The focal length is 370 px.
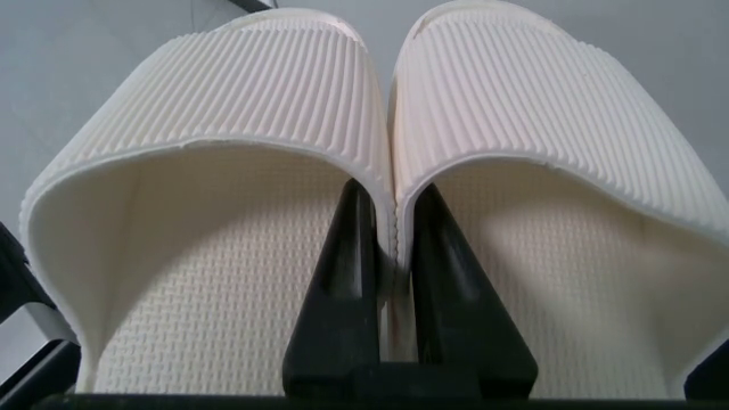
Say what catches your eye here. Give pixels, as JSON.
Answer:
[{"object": "cream slippers", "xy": [240, 115]}]

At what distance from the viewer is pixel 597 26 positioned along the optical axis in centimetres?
33.7
